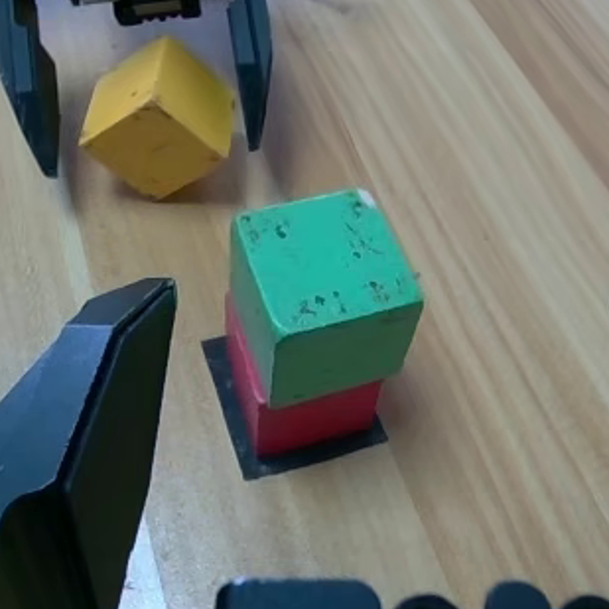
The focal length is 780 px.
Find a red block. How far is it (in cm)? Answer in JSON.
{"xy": [282, 430], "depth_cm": 24.1}
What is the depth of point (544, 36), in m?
0.400
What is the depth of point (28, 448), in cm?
8.2
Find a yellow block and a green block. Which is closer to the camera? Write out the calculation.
Yellow block: at (158, 123), depth ≈ 27.8 cm
Green block: at (326, 290), depth ≈ 20.0 cm
Compare the depths: 20.0 < 27.8
Closer: green block
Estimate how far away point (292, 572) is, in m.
0.230
